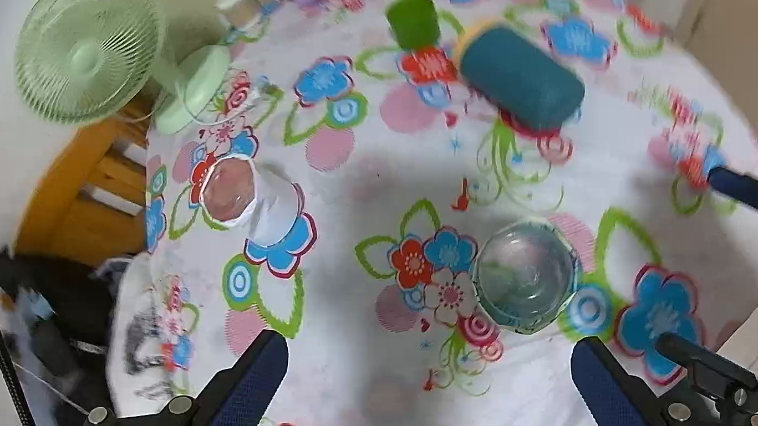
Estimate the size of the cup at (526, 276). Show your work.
Real size ≈ 6.0 cm
Endpoints: (496, 232), (556, 319)
Size in pixels = √((556 − 496)² + (319 − 232)²) = 106 px
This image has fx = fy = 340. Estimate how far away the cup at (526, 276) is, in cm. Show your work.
Distance from the camera = focal length × real size ÷ size in pixels = 340 × 6.0 ÷ 106 = 19.2 cm
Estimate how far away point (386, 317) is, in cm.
26.3
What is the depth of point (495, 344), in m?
0.240
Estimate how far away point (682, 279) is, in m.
0.219
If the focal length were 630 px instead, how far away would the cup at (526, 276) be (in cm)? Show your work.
Distance from the camera = focal length × real size ÷ size in pixels = 630 × 6.0 ÷ 106 = 35.7 cm
